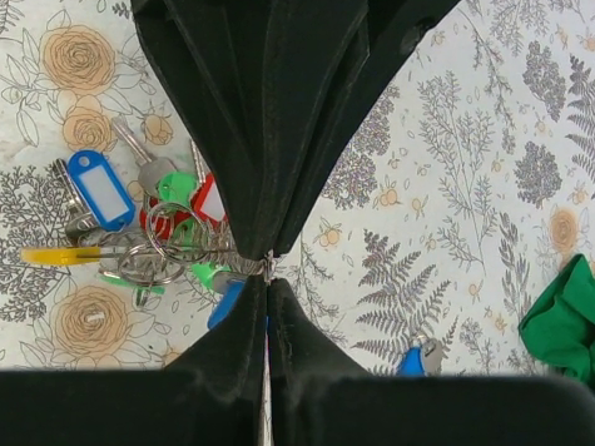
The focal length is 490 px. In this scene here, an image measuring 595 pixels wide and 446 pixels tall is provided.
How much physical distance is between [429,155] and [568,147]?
17.4 centimetres

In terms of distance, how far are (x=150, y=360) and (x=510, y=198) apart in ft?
1.058

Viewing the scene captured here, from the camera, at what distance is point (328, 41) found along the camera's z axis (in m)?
0.096

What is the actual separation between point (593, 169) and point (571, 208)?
0.053 m

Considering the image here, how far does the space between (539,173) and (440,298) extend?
0.528ft

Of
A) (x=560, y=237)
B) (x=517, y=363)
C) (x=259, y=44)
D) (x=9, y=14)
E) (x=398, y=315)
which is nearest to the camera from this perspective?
(x=259, y=44)

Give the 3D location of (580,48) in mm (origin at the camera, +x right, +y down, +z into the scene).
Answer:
(275, -170, 488)

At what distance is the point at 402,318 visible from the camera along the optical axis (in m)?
0.366

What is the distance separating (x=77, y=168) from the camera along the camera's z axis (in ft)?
0.859

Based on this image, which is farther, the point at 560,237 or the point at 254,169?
the point at 560,237

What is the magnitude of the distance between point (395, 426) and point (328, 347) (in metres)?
0.060

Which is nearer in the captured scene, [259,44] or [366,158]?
[259,44]

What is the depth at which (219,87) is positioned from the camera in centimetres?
12.3

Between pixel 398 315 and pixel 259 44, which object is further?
pixel 398 315

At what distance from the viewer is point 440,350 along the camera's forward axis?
1.248 feet

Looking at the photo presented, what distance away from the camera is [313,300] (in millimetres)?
331

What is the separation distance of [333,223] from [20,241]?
0.194m

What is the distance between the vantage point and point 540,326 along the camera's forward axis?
1.399 feet

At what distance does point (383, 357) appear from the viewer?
356 mm

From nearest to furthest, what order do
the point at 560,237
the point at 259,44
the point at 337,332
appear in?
1. the point at 259,44
2. the point at 337,332
3. the point at 560,237

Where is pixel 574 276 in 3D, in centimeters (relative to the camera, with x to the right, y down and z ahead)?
(24.3, 4.7, 44.2)

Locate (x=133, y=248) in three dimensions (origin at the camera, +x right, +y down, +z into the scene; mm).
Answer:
(-92, 14, 270)

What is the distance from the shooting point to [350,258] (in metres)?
0.347
